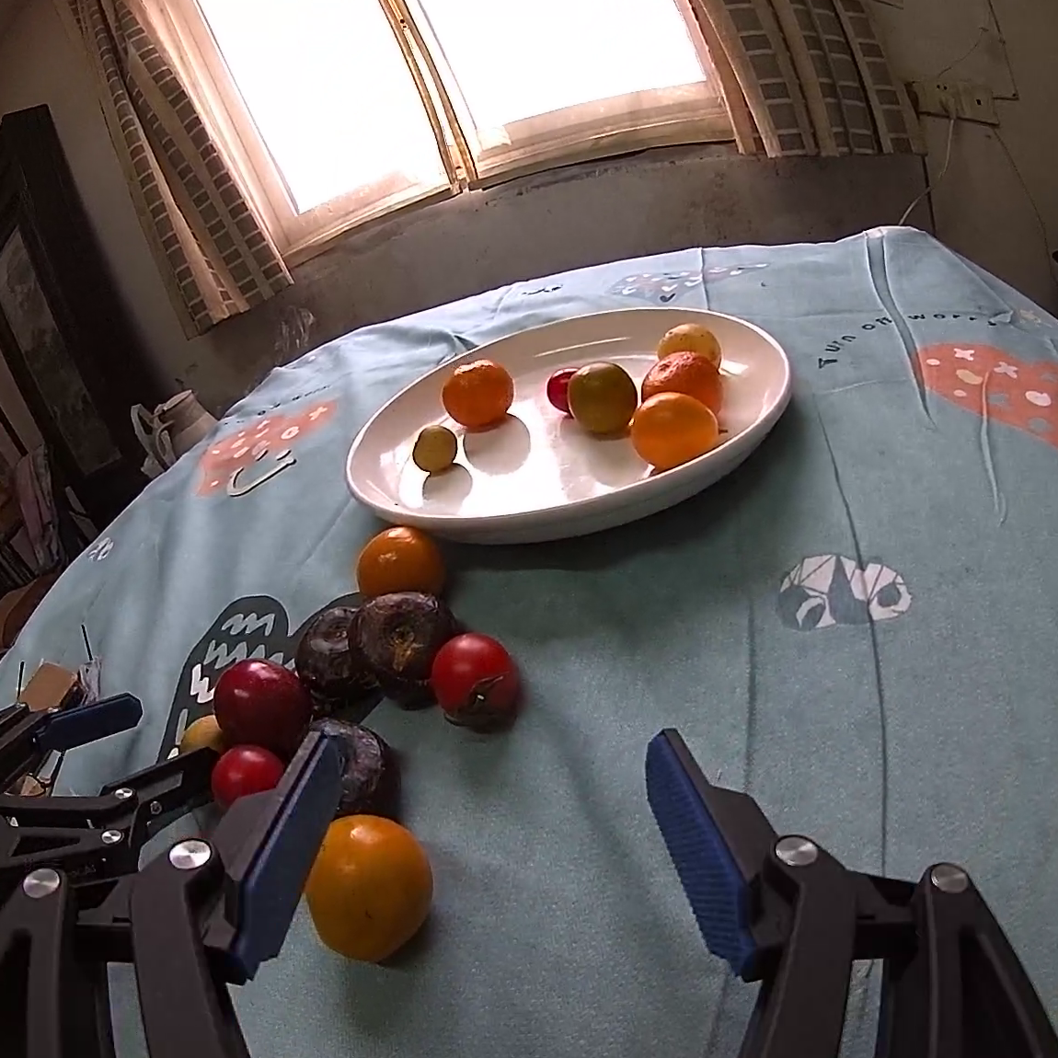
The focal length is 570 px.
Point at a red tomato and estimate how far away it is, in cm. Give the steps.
Location: (476, 678)
Edge pixels: (462, 725), (488, 637)
Size in pixels = sqrt((488 - 462)^2 + (725 - 637)^2) = 92 px
True size: about 3.0 cm
Depth = focal length * true size / size in pixels = 570 * 3.0 / 92 = 18.6 cm
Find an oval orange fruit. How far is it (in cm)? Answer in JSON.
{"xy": [690, 375], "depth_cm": 25.2}
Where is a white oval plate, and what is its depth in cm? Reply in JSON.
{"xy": [527, 478], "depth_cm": 29.1}
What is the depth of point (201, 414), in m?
1.026
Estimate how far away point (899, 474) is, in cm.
18.7
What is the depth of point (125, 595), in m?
0.377
